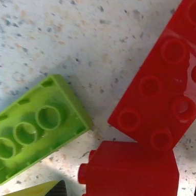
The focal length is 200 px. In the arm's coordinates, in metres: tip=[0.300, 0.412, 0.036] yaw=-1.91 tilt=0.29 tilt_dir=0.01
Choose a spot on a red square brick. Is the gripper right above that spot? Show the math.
Red square brick: pixel (132, 191)
Going straight down, the gripper lands at: (130, 190)
Error right in the image ≈ 0.001 m
Error up in the image ≈ 0.006 m
Image right, in the arm's axes = (cos(yaw), sin(yaw)) = (cos(-1.91), sin(-1.91)) = (-0.333, -0.943)
Image up, in the arm's axes = (-sin(yaw), cos(yaw)) = (0.943, -0.333)
Move = error right · image right + error up · image up = 0.001 · (-0.333, -0.943) + 0.006 · (0.943, -0.333) = (0.005, -0.003) m
Target = tip + move = (0.300, 0.412) + (0.005, -0.003) = (0.305, 0.409) m
Distance to move = √(0.005² + (-0.003)²) = 0.006 m
Lined up (within 0.02 m)? 0.006 < 0.02, so yes
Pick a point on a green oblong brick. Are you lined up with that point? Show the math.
Green oblong brick: pixel (27, 126)
Going straight down, the gripper lands at: (130, 190)
Error right in the image ≈ -0.055 m
Error up in the image ≈ 0.027 m
Image right, in the arm's axes = (cos(yaw), sin(yaw)) = (cos(-1.91), sin(-1.91)) = (-0.333, -0.943)
Image up, in the arm's axes = (-sin(yaw), cos(yaw)) = (0.943, -0.333)
Move = error right · image right + error up · image up = -0.055 · (-0.333, -0.943) + 0.027 · (0.943, -0.333) = (0.044, 0.043) m
Target = tip + move = (0.300, 0.412) + (0.044, 0.043) = (0.344, 0.455) m
Distance to move = √(0.044² + 0.043²) = 0.062 m
Lined up (within 0.02 m)? 0.062 ≥ 0.02, so no
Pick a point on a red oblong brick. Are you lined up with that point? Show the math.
Red oblong brick: pixel (186, 68)
Going straight down, the gripper lands at: (130, 190)
Error right in the image ≈ 0.023 m
Error up in the image ≈ 0.055 m
Image right, in the arm's axes = (cos(yaw), sin(yaw)) = (cos(-1.91), sin(-1.91)) = (-0.333, -0.943)
Image up, in the arm's axes = (-sin(yaw), cos(yaw)) = (0.943, -0.333)
Move = error right · image right + error up · image up = 0.023 · (-0.333, -0.943) + 0.055 · (0.943, -0.333) = (0.044, -0.040) m
Target = tip + move = (0.300, 0.412) + (0.044, -0.040) = (0.344, 0.372) m
Distance to move = √(0.044² + (-0.040)²) = 0.059 m
Lined up (within 0.02 m)? 0.059 ≥ 0.02, so no
